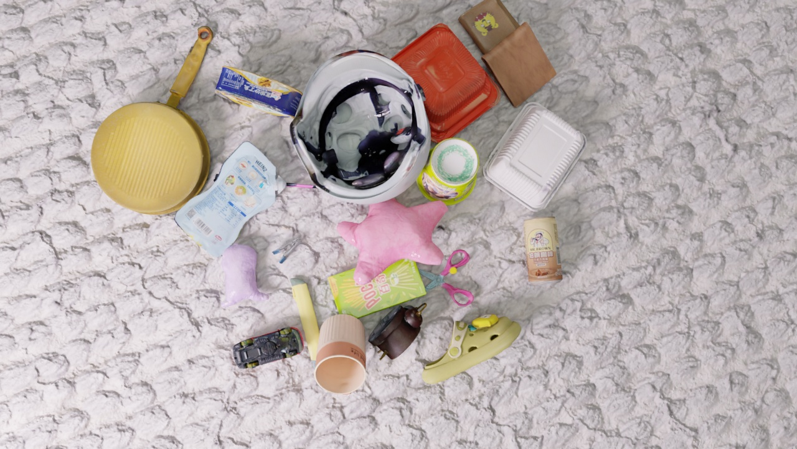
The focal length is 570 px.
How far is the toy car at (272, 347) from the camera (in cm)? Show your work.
Edges: (233, 357), (302, 338)
Actual size parallel to the image plane ≈ 12.4 cm
Size in pixels = √((302 − 233)² + (357 − 338)²) = 72 px
Distance = focal length × actual size / size in pixels = 570 × 12.4 / 72 = 98.2 cm
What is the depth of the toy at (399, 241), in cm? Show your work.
Edges: (339, 234), (447, 207)
Actual size parallel to the image plane ≈ 19.2 cm
Size in pixels = √((447 − 339)² + (234 − 207)²) = 111 px
Distance = focal length × actual size / size in pixels = 570 × 19.2 / 111 = 98.6 cm
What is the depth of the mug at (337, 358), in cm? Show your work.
Edges: (340, 314), (340, 394)
Actual size parallel to the image plane ≈ 13.3 cm
Size in pixels = 394 − 314 = 80 px
Distance = focal length × actual size / size in pixels = 570 × 13.3 / 80 = 94.8 cm
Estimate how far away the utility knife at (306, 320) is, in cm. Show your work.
Edges: (293, 278), (315, 359)
Actual size parallel to the image plane ≈ 14.7 cm
Size in pixels = √((315 − 293)² + (359 − 278)²) = 84 px
Distance = focal length × actual size / size in pixels = 570 × 14.7 / 84 = 99.8 cm
